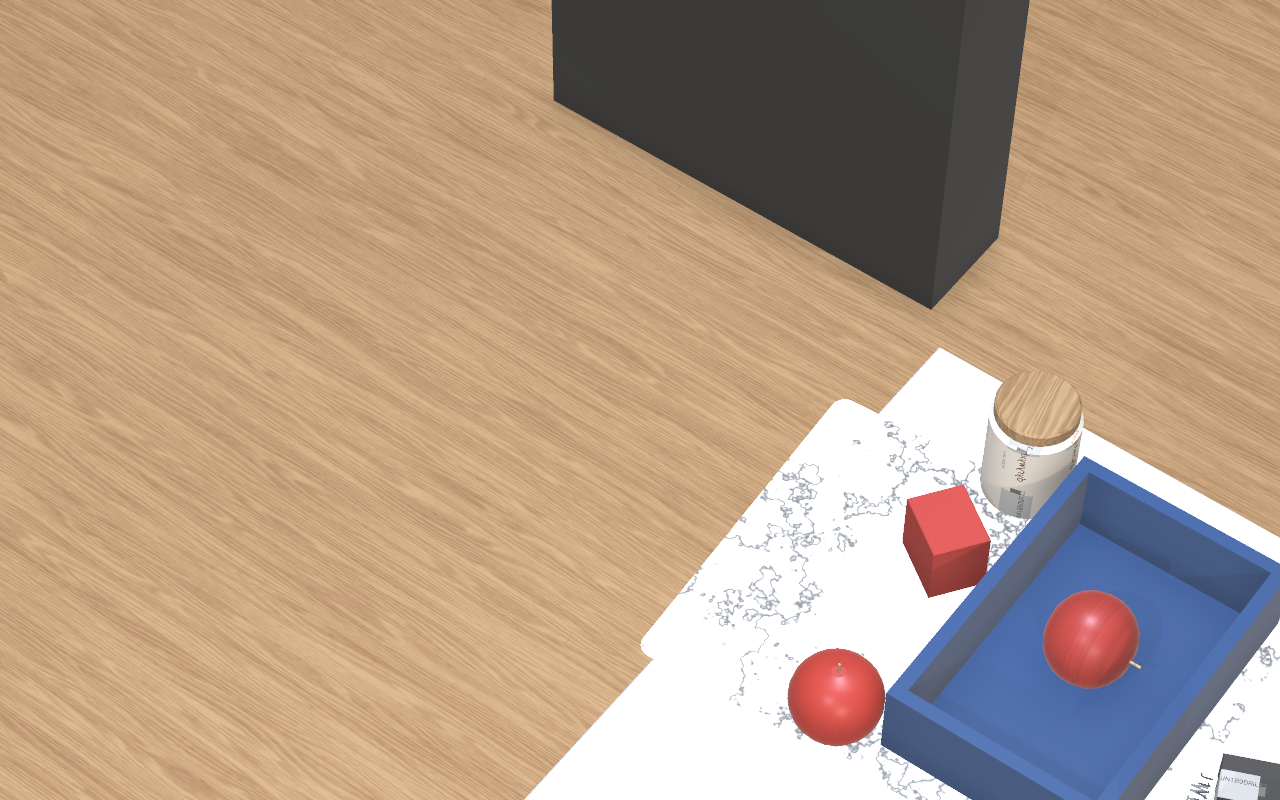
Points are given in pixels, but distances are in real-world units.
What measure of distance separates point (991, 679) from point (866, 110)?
1345mm

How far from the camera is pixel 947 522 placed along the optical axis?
2782mm

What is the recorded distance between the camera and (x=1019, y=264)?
13.767ft

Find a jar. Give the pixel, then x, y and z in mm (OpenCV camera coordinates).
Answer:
[1030, 441], at (326, 35, 2778)

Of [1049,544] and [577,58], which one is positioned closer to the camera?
[1049,544]

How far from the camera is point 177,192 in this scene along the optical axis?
426.6 centimetres

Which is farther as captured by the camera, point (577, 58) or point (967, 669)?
point (577, 58)

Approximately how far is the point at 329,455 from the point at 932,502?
53.22 inches

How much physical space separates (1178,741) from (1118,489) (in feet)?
0.750

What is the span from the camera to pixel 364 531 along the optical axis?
3926 mm

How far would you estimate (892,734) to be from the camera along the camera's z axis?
2693mm

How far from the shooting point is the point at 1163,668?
2.761 meters

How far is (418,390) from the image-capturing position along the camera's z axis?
406.2 cm

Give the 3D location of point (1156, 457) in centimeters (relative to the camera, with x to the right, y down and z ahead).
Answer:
(62.0, 6.9, 400.2)

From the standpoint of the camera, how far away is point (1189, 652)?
2.771 metres

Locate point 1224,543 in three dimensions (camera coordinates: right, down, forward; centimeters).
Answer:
(48.3, 11.9, 275.3)

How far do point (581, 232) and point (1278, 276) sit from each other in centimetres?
87.9

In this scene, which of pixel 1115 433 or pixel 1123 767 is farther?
pixel 1115 433
